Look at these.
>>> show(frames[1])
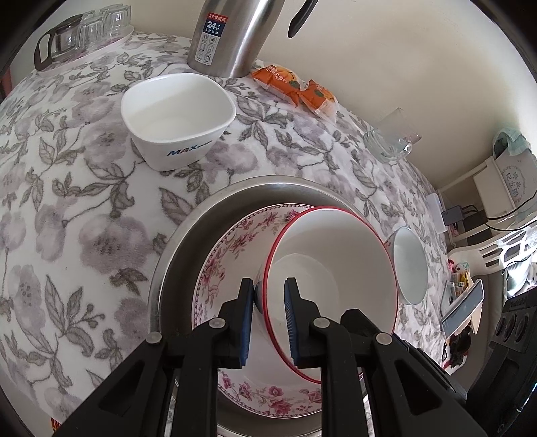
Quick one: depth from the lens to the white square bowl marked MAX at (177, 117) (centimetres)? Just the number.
21.6
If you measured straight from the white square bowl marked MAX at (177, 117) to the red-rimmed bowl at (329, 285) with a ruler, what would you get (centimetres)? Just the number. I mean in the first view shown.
26.0
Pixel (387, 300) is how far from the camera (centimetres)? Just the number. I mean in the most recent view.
13.8
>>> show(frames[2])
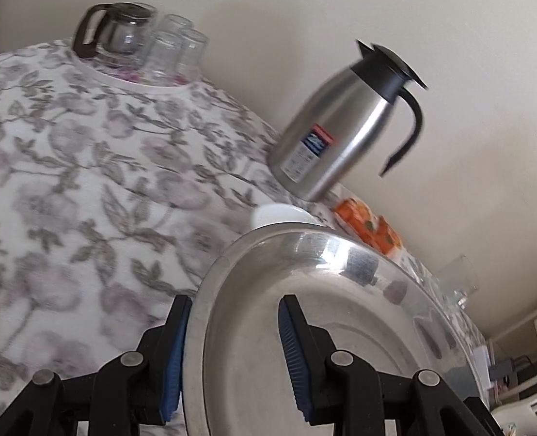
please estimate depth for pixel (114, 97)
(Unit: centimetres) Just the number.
38.9
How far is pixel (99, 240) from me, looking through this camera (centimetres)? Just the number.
25.1
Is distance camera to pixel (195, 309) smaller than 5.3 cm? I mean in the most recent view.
no
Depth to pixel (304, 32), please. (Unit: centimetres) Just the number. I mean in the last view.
50.6
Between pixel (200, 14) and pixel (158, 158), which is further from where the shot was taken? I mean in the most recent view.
pixel (200, 14)
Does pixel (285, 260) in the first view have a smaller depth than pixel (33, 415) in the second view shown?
no
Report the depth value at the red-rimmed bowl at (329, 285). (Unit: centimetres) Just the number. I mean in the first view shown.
17.3
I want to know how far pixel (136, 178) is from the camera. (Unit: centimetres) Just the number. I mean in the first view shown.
17.7
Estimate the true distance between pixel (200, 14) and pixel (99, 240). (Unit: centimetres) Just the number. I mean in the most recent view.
55.1
